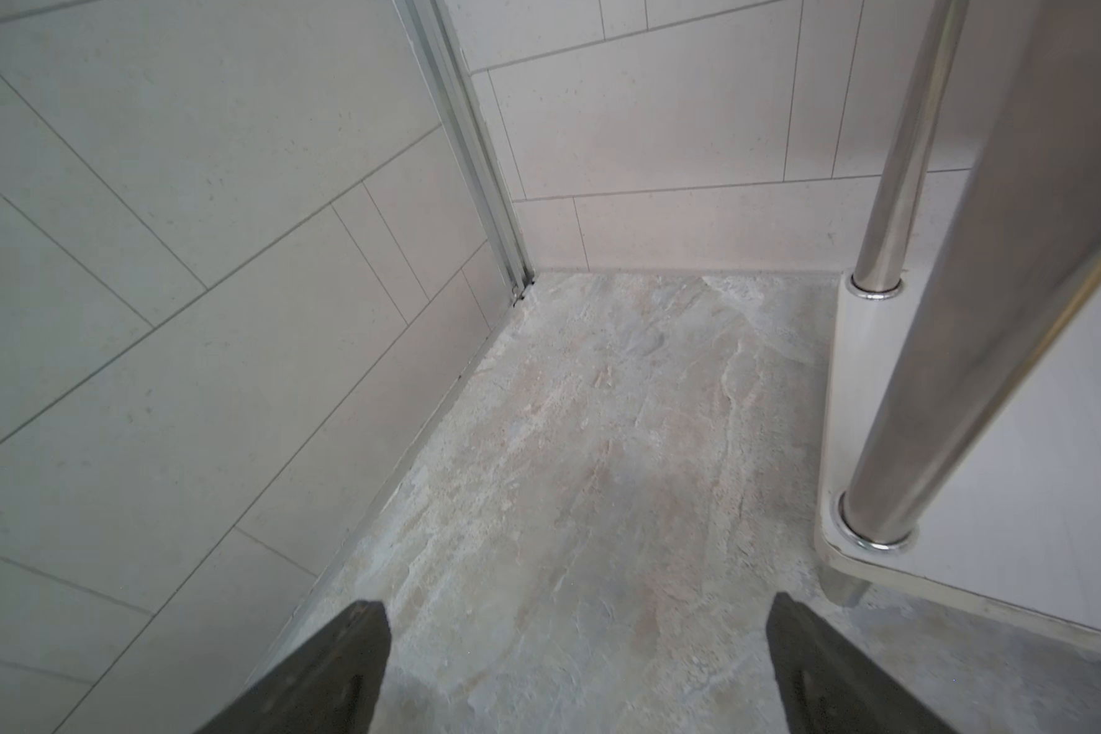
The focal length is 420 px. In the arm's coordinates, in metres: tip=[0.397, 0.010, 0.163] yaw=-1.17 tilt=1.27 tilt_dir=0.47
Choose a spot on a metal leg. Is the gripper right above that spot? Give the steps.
Metal leg: pixel (1024, 272)
Spot straight below the gripper: (653, 726)
Gap right in the image ~ 0.109 m
Gap up in the image ~ 0.049 m
Image right, in the arm's axes = (cos(yaw), sin(yaw)) = (cos(-1.17), sin(-1.17)) = (0.390, -0.921)
Image up, in the arm's axes = (-sin(yaw), cos(yaw)) = (0.921, 0.390)
Move = gap right * image right + gap up * image up = 0.109 * (0.390, -0.921) + 0.049 * (0.921, 0.390) = (0.088, -0.081) m
Goal = tip + move = (0.397, 0.010) + (0.088, -0.081) = (0.485, -0.071) m
Distance to move = sqrt(0.088**2 + (-0.081)**2) = 0.120 m
Lined up (within 0.02 m)? 0.120 >= 0.02, so no
